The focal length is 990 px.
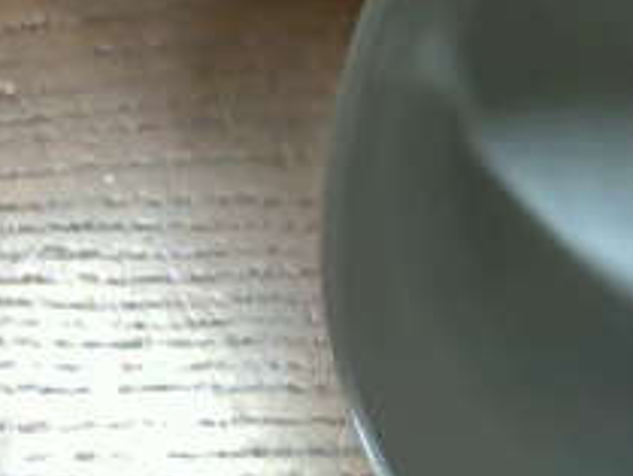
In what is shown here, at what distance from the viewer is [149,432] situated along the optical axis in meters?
0.153

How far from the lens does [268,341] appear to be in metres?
0.148

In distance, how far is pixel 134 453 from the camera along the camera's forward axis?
0.507ft

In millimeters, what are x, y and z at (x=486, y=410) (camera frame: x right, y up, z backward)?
(24, -25, -149)

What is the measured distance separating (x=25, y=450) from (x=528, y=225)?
0.277 feet

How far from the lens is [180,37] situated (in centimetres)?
13.2

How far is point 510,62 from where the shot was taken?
13.3 centimetres

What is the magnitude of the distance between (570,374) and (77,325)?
73mm

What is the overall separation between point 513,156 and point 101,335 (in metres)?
0.065

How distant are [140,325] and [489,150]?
5.6 cm

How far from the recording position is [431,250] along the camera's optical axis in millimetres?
142

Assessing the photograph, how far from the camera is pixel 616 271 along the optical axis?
143 mm

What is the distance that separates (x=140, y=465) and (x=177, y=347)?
0.022 metres

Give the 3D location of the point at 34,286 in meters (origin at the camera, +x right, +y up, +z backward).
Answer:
(-0.042, -0.007, -0.144)

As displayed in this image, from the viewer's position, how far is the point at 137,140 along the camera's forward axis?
0.449 ft

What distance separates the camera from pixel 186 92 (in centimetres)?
13.5

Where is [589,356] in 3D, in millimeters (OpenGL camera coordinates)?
(38, -17, -148)

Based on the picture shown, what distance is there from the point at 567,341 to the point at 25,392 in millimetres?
81
